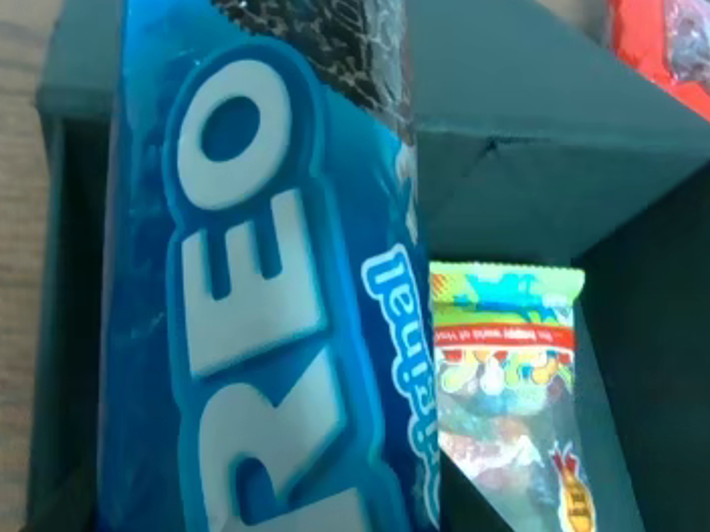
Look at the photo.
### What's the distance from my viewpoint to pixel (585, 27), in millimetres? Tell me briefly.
The estimated depth of pixel (585, 27) from the camera is 352 mm.

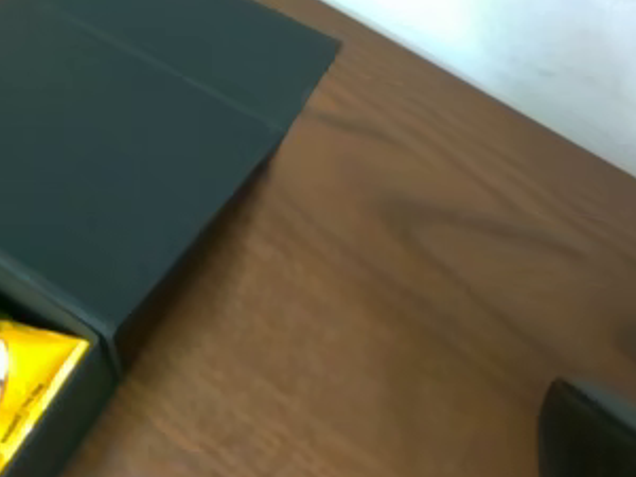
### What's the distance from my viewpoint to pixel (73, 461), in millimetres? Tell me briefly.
The estimated depth of pixel (73, 461) from the camera is 318 mm.

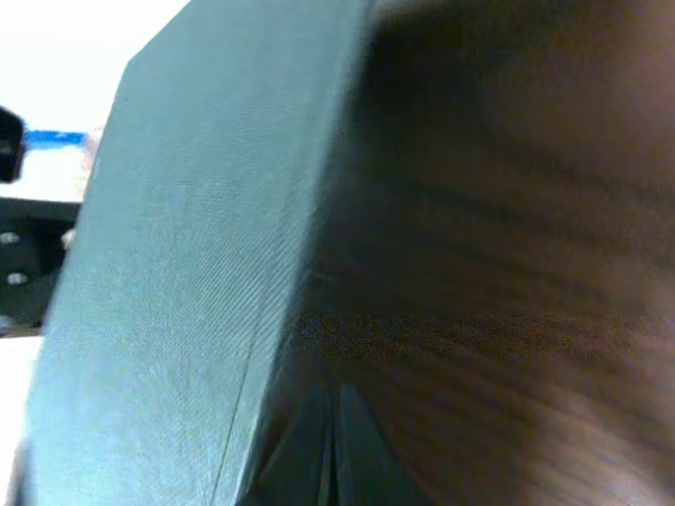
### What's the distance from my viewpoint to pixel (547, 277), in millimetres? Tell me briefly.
The estimated depth of pixel (547, 277) from the camera is 118 mm.

